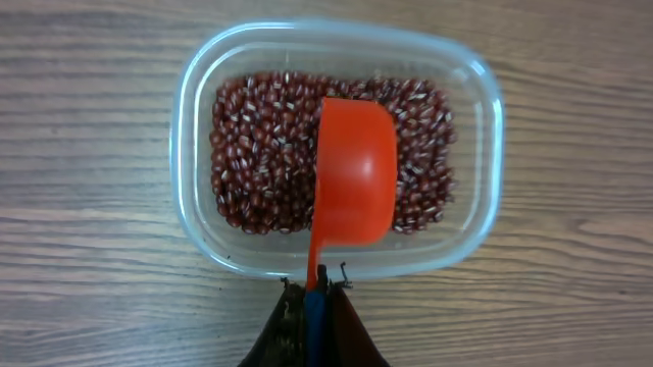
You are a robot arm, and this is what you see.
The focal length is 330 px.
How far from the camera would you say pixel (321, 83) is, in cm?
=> 18.2
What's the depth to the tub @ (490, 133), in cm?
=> 16.9
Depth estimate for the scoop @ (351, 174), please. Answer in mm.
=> 116
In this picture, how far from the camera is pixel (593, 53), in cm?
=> 26.5
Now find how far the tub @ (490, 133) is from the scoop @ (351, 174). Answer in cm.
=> 9.5
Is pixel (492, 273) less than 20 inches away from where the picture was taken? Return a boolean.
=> True
